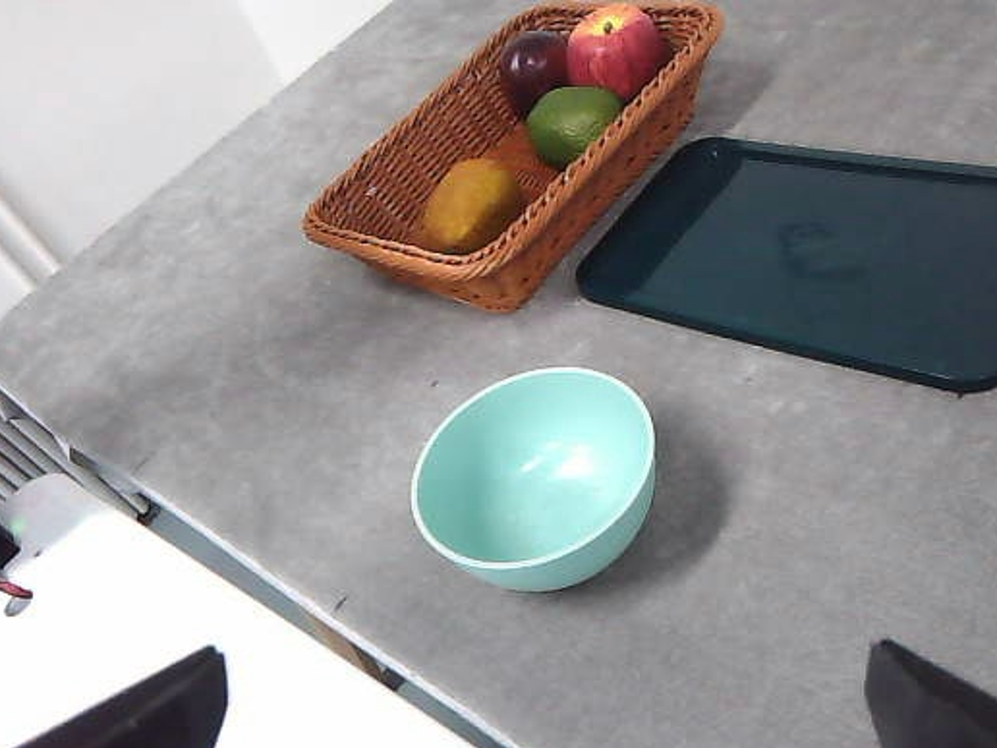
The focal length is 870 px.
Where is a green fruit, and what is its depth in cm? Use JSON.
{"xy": [574, 122], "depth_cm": 58.6}
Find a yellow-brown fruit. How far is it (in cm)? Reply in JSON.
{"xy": [474, 201], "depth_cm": 55.4}
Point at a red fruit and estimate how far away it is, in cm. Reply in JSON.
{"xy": [619, 37], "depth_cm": 59.6}
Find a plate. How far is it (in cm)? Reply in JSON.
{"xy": [839, 254], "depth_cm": 50.2}
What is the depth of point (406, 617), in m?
0.44
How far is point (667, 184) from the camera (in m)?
0.60
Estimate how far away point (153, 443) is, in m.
0.60
